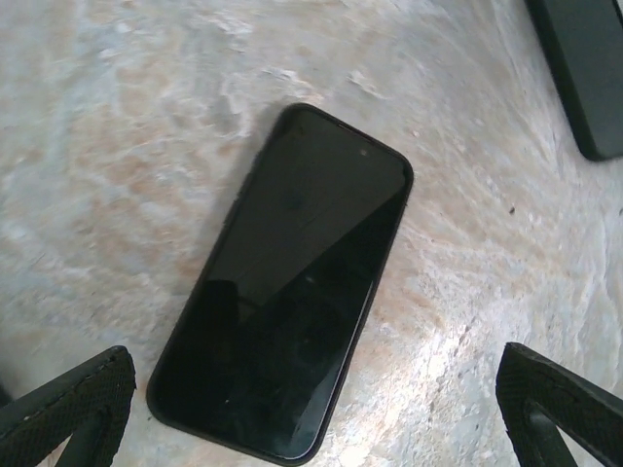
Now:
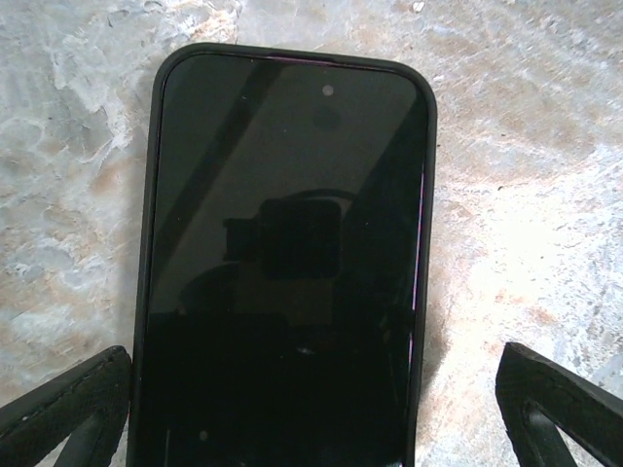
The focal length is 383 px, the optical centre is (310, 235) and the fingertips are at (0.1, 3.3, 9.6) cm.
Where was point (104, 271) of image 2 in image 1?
[206, 198]
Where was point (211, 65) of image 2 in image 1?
[311, 118]
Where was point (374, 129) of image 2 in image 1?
[379, 181]
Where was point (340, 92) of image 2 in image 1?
[369, 157]
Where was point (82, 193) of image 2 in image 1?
[211, 151]
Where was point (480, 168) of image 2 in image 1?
[425, 226]
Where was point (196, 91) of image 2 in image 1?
[298, 126]
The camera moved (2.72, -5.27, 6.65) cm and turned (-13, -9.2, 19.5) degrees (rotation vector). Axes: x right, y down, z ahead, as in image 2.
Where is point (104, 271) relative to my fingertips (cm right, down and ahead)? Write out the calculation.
Match in image 1: (206, 198)
Lens distortion: small
Corrected for the turn = (206, 198) rotated by (13, 9.2, -19.5) degrees = (245, 139)
Parallax in x = 245 - 104 = 141 px
Pixels from centre = 245 - 310 = -65 px
Depth = (focal length * move right - pixels from centre * move ahead) / parallax = (383 * 2.72 - (-65) * 6.65) / 141 = (1041.76 - (-432.25)) / 141 = 1474.01 / 141 = 10.5 cm
Right of the camera = (x - centre x) * depth / focal length = (104 - 310) * 10.5 / 383 = -5.6 cm
Down from the camera = (y - centre y) * depth / focal length = (271 - 235) * 10.5 / 383 = 1.0 cm
Offset = (right, down, depth) - fingertips = (-5.6, 1.0, 10.5) - (0.1, 3.3, 9.6) = (-5.7, -2.3, 0.9) cm
Between the fingers? no
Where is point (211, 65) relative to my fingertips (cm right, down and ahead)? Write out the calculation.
Match in image 1: (311, 118)
Lens distortion: small
Corrected for the turn = (311, 118) rotated by (13, 9.2, -19.5) degrees = (316, 11)
Parallax in x = 316 - 211 = 105 px
Pixels from centre = 316 - 310 = 6 px
Depth = (focal length * move right - pixels from centre * move ahead) / parallax = (383 * 2.72 - 6 * 6.65) / 105 = (1041.76 - 39.9) / 105 = 1001.86 / 105 = 9.5 cm
Right of the camera = (x - centre x) * depth / focal length = (211 - 310) * 9.5 / 383 = -2.5 cm
Down from the camera = (y - centre y) * depth / focal length = (65 - 235) * 9.5 / 383 = -4.2 cm
Offset = (right, down, depth) - fingertips = (-2.5, -4.2, 9.5) - (0.1, 3.3, 9.6) = (-2.6, -7.5, -0.1) cm
Between the fingers? no
